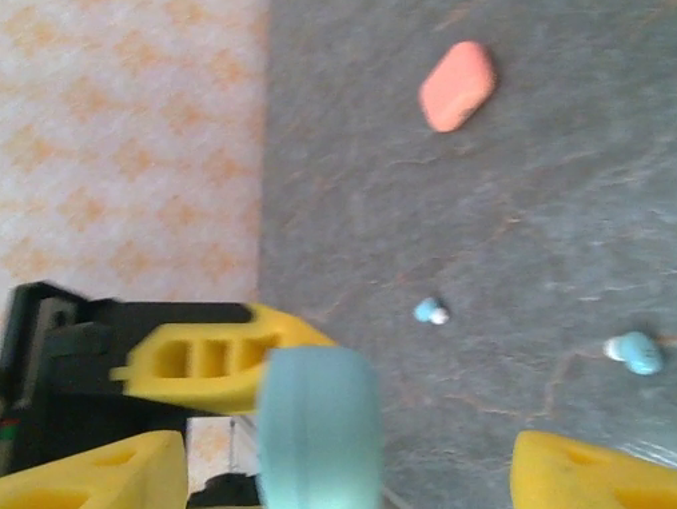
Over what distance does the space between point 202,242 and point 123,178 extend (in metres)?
0.141

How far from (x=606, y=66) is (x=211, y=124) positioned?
0.600 m

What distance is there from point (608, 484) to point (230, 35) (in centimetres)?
81.1

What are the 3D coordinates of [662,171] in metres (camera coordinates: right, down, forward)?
(0.161, -0.041, 0.254)

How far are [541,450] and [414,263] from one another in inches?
13.68

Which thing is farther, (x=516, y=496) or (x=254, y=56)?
(x=254, y=56)

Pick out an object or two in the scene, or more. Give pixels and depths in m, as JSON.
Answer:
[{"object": "coral-red pill-shaped case", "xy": [457, 84], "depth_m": 0.356}]

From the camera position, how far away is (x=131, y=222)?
28.81 inches

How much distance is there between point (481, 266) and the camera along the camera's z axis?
14.25 inches

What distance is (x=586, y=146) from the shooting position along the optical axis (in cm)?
29.1

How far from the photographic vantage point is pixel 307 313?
60.2 centimetres

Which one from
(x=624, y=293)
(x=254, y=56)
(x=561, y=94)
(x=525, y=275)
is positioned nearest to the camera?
(x=624, y=293)

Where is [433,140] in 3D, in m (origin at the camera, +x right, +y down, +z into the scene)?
(0.074, -0.088, 0.406)

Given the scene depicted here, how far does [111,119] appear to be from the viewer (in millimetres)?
706

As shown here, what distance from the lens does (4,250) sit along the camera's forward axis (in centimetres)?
65.9

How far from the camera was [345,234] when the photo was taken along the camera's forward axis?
0.524 metres

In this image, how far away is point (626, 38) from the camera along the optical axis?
0.887 ft

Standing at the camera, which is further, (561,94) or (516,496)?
(561,94)
